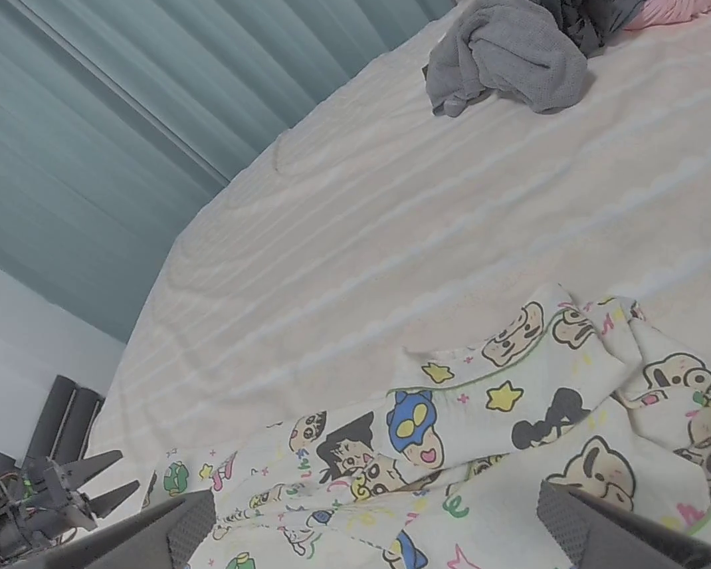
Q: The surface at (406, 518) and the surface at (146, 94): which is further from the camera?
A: the surface at (146, 94)
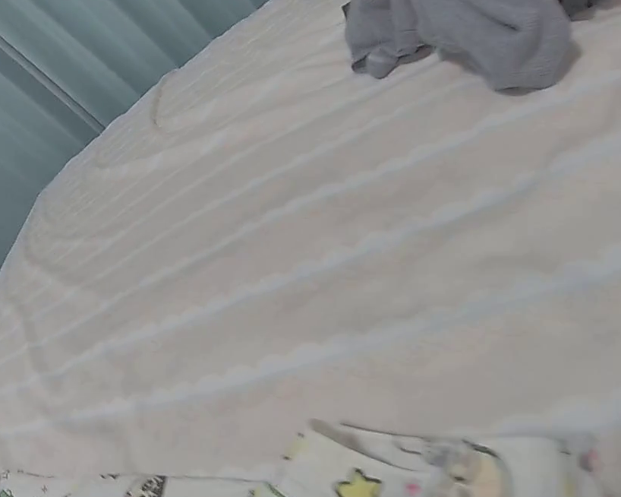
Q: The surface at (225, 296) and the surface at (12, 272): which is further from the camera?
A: the surface at (12, 272)
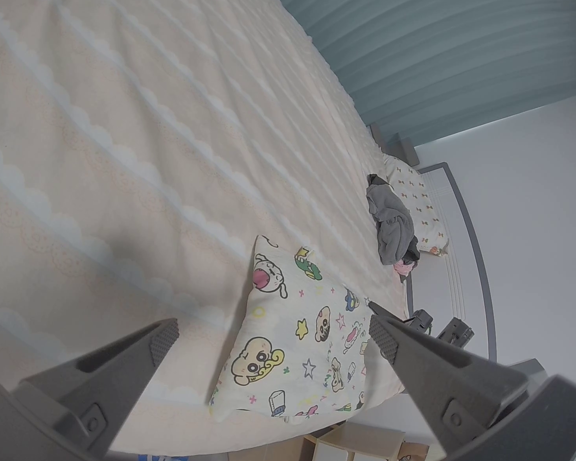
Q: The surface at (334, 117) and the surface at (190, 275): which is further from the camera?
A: the surface at (334, 117)
